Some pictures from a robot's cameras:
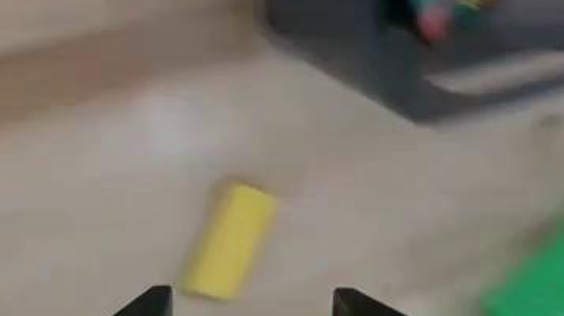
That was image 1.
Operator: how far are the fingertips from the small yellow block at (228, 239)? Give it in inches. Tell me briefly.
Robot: Around 4.7 inches to the small yellow block at (228, 239).
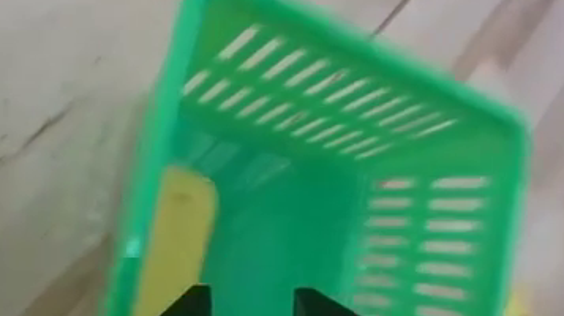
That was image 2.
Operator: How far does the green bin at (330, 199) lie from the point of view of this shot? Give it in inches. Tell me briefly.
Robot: Close to 7.4 inches.
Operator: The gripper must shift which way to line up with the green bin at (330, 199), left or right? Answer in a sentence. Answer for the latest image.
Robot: The answer is right.
